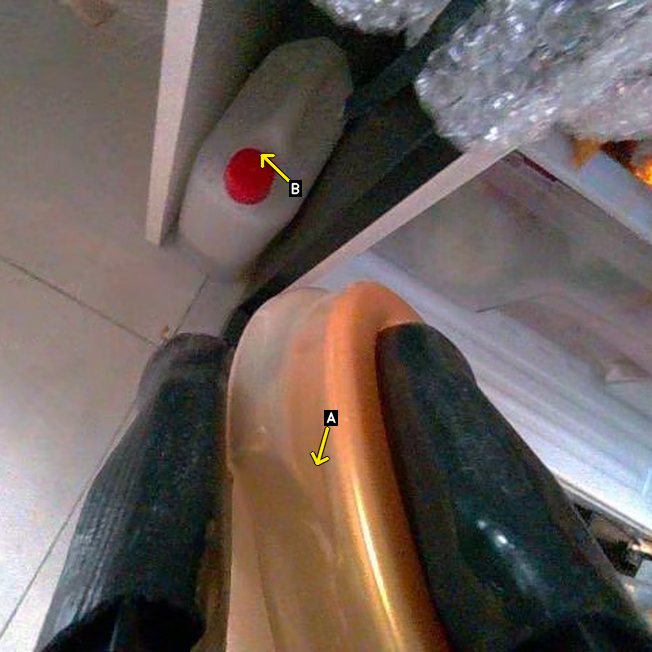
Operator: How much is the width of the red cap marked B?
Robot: 0.040 metres
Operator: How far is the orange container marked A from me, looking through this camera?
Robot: 0.070 metres
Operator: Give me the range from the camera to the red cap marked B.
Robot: 0.450 metres
